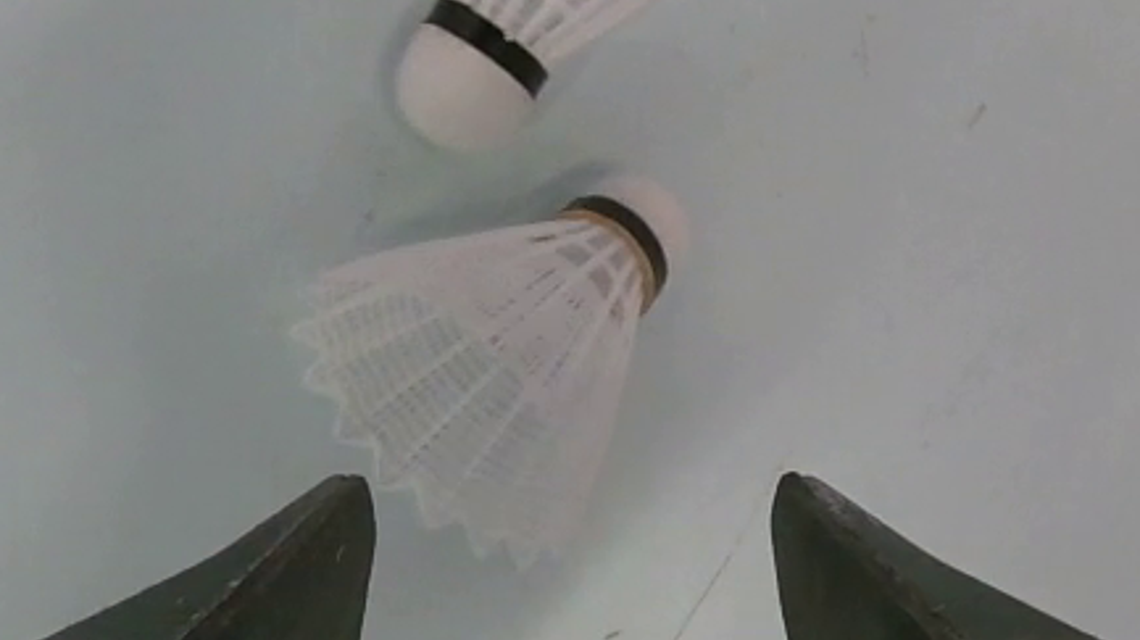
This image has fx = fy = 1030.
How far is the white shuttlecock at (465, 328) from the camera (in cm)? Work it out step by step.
True size ≈ 6.8 cm
Edges: (325, 275), (622, 389)
Size in pixels = sqrt((622 - 325)^2 + (389 - 275)^2) = 318 px
Depth = focal length * true size / size in pixels = 1030 * 6.8 / 318 = 22.0 cm
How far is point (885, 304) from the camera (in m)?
0.26
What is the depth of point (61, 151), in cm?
18.8
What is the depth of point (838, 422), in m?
0.25
